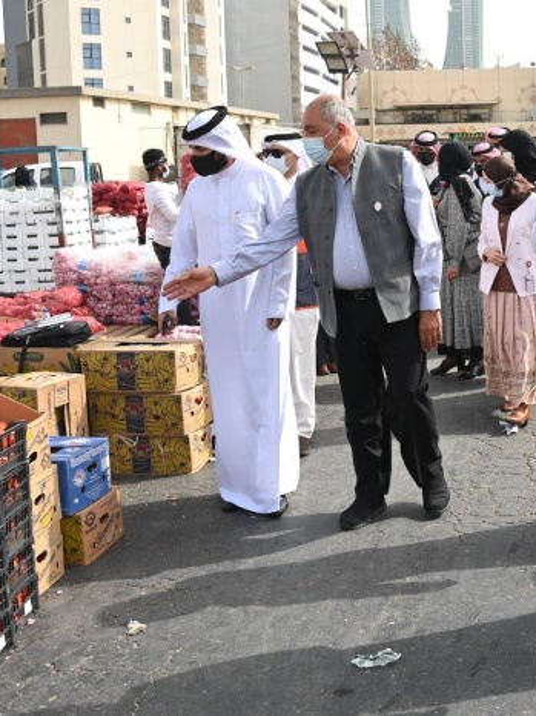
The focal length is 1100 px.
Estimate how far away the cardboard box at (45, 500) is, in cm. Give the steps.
Opposite edges: (55, 465), (33, 536)
True span ≈ 33.6 cm
Apparent span = √((55 - 33)² + (536 - 465)²) = 74 px
Distance = focal length × true span / apparent span = 1100 × 33.6 / 74 = 499.5 cm
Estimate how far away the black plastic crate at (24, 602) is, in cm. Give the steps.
Opposite edges: (33, 573), (15, 625)
True span ≈ 23.3 cm
Apparent span = √((33 - 15)² + (625 - 573)²) = 55 px
Distance = focal length × true span / apparent span = 1100 × 23.3 / 55 = 466.0 cm
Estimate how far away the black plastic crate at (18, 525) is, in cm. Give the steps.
Opposite edges: (29, 502), (8, 556)
True span ≈ 24.0 cm
Apparent span = √((29 - 8)² + (556 - 502)²) = 58 px
Distance = focal length × true span / apparent span = 1100 × 24.0 / 58 = 455.2 cm
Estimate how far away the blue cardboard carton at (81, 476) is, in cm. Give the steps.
Opposite edges: (70, 436), (70, 516)
True span ≈ 39.4 cm
Apparent span = 516 - 436 = 80 px
Distance = focal length × true span / apparent span = 1100 × 39.4 / 80 = 541.8 cm
